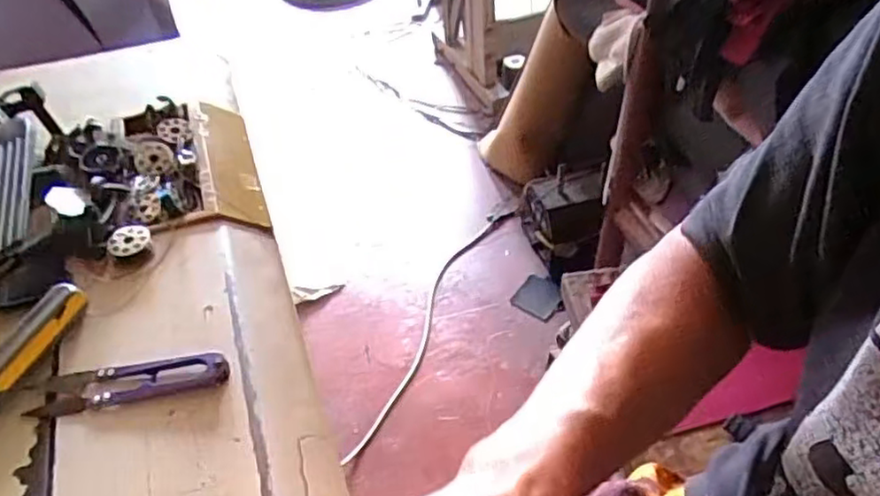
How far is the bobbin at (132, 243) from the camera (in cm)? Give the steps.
Opposite edges: (107, 241), (152, 241)
Physical size ≈ 2.8 cm
Size in pixels = 152 - 107 = 45 px
Focal length ≈ 680 px
Distance from the camera = focal length * physical size / size in pixels = 680 * 2.8 / 45 = 42.3 cm
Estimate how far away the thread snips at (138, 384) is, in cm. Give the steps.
Opposite edges: (21, 414), (228, 379)
Physical size ≈ 10.9 cm
Size in pixels = sqrt((228 - 21)^2 + (414 - 379)^2) = 210 px
Distance from the camera = focal length * physical size / size in pixels = 680 * 10.9 / 210 = 35.3 cm
